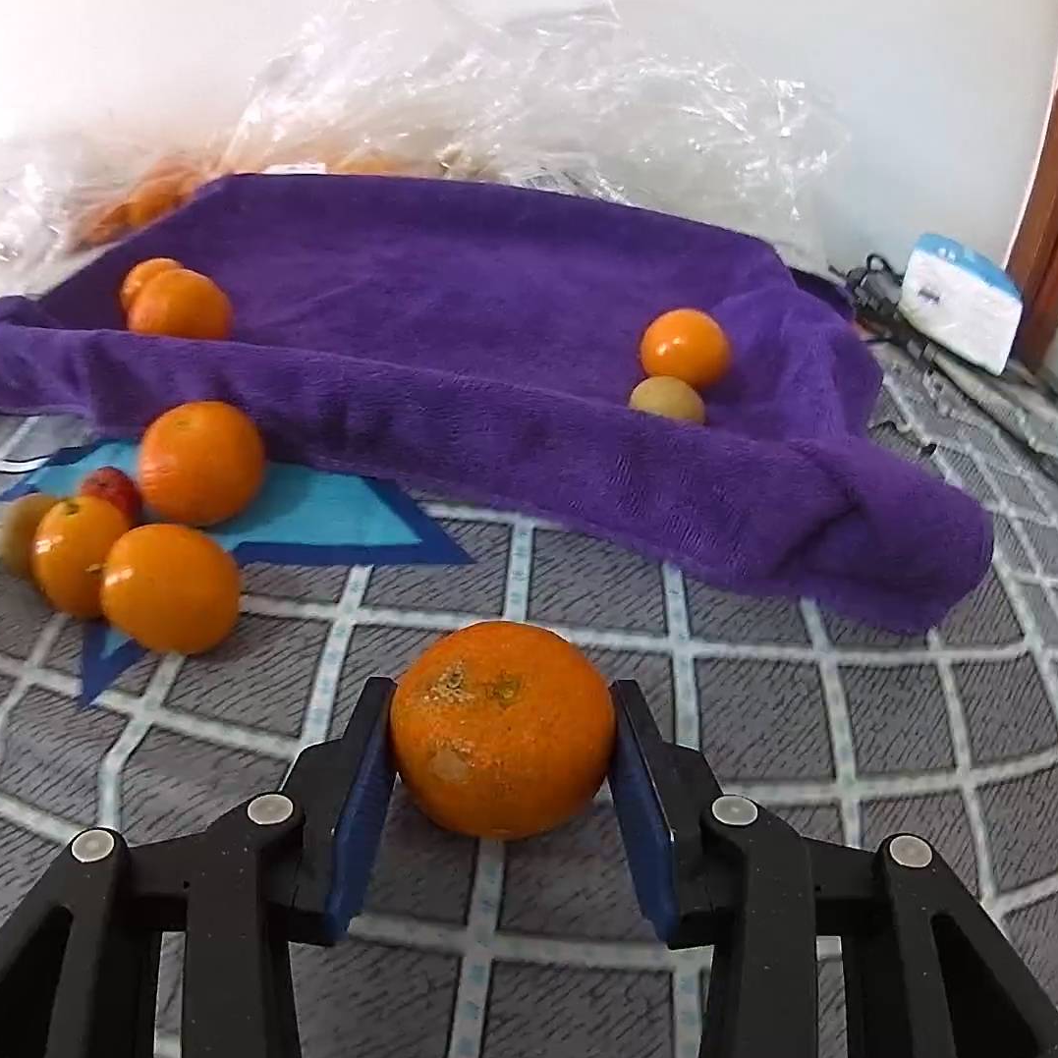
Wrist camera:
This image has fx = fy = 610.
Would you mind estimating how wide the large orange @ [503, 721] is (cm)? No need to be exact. 4cm or so.
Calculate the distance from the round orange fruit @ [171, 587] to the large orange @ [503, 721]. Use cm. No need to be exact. Roughly 8cm in a straight line.
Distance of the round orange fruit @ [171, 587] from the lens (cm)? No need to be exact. Depth: 12cm.
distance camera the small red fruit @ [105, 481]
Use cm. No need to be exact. 15cm, roughly.
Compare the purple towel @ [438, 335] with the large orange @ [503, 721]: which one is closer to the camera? I'd say the large orange.
